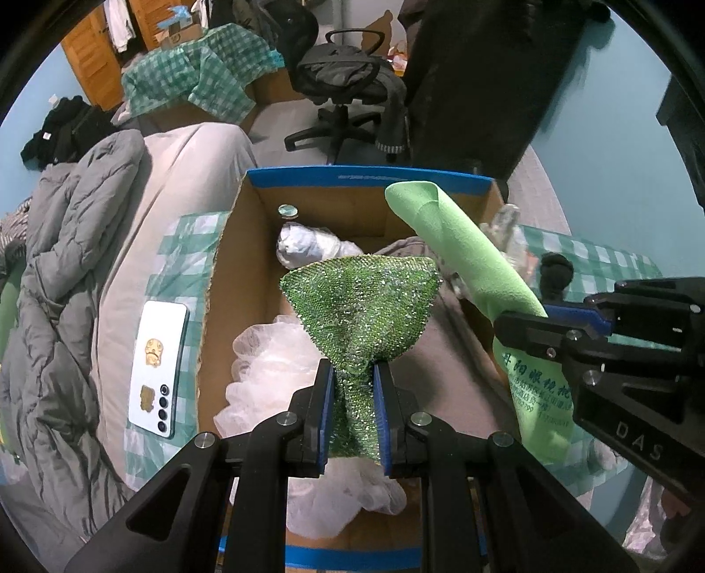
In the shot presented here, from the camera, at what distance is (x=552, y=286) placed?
0.917 ft

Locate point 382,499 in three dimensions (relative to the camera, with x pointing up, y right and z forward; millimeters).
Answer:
(-128, 20, 135)

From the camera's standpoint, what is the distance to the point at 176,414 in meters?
0.248

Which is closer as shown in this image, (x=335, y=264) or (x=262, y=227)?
(x=335, y=264)

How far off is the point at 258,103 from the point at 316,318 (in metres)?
2.192

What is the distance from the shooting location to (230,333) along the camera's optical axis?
0.200 m

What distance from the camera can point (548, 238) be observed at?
33.1cm

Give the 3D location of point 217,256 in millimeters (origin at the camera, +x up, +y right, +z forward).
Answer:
(31, -101, 186)

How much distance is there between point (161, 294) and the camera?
0.985 ft

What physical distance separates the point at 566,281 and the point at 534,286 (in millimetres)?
49

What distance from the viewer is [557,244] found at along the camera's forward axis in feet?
1.075

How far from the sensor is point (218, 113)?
1.063 meters

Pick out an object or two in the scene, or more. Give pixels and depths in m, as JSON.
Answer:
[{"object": "bed", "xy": [185, 176], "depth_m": 0.719}]

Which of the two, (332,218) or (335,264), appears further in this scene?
(332,218)

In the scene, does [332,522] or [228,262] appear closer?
[332,522]

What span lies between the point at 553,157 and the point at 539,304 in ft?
3.544

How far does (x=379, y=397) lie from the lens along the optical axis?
0.321ft

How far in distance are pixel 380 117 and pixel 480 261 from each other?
1636 mm
